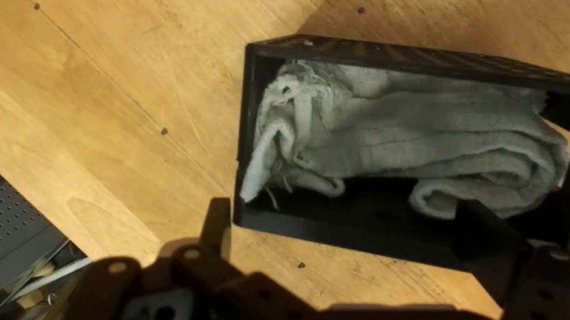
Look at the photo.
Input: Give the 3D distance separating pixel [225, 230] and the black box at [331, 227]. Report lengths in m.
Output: 0.058
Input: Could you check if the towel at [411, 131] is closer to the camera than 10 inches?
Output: yes
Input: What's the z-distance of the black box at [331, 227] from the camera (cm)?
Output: 17.6
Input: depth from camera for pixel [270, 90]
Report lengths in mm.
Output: 182
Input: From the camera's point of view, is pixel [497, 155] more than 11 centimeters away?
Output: yes
